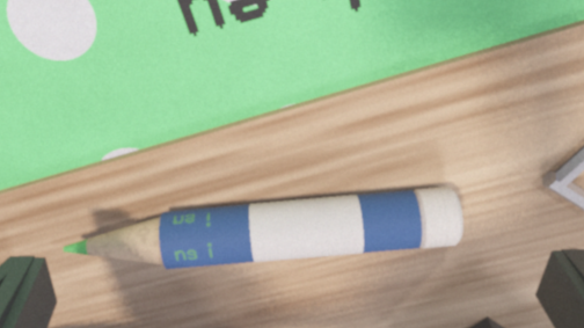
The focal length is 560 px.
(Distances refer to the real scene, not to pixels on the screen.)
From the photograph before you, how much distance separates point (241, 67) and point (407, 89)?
3.6 centimetres

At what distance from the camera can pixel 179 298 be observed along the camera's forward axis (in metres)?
0.153

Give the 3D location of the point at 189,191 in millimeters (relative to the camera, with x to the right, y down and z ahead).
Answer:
(-25, 7, 133)

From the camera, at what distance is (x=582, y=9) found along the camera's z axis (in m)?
0.116

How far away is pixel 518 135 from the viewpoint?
0.424 ft

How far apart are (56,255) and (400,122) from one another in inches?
3.64

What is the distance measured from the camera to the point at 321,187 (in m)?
0.134

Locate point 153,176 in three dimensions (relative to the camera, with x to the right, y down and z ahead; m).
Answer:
(-0.033, 0.003, 0.130)

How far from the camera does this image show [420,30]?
11.6 centimetres

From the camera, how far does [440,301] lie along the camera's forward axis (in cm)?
15.9

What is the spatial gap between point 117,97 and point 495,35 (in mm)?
81

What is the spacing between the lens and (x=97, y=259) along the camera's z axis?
14.3 centimetres

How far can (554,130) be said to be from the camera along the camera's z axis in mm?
129
